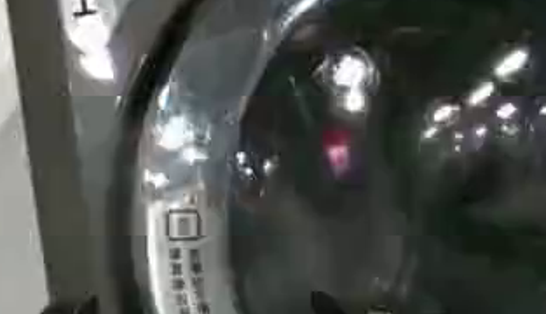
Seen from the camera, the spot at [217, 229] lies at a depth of 460mm.
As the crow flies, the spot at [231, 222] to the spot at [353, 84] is 174mm.
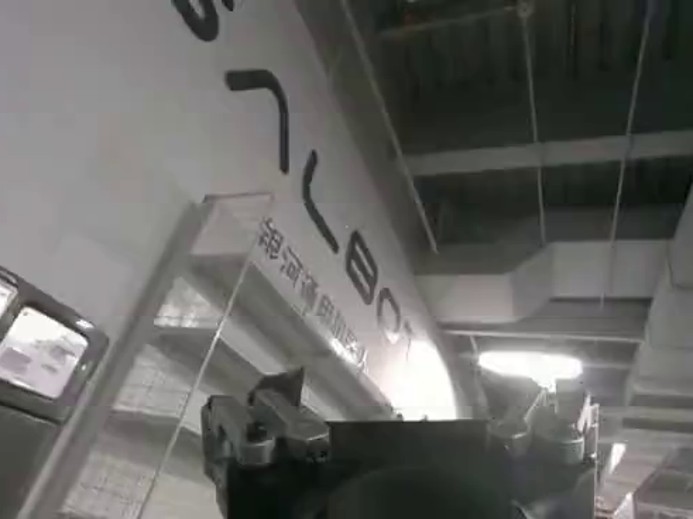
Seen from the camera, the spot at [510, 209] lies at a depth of 4721mm.
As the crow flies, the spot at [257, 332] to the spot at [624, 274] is 3959mm.
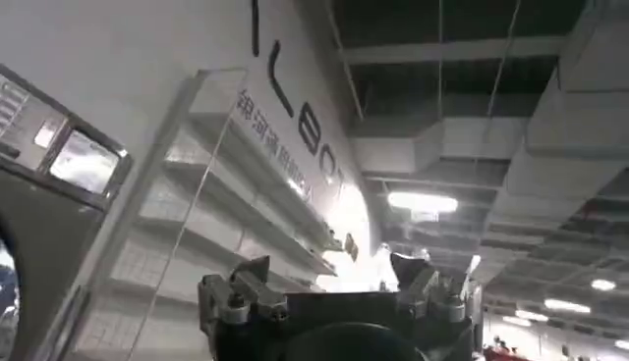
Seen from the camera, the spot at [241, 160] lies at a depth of 2140mm.
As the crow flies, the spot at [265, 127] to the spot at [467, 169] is 4109mm.
